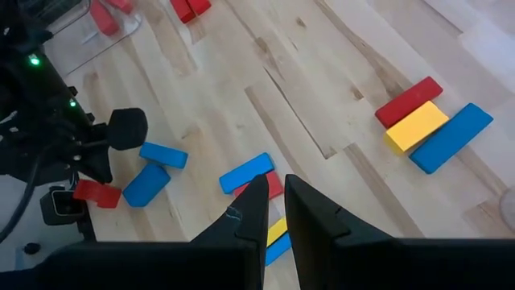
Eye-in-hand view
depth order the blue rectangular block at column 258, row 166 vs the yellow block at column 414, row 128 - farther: The blue rectangular block
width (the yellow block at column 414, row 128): 2.9 cm
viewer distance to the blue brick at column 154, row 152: 39.8 cm
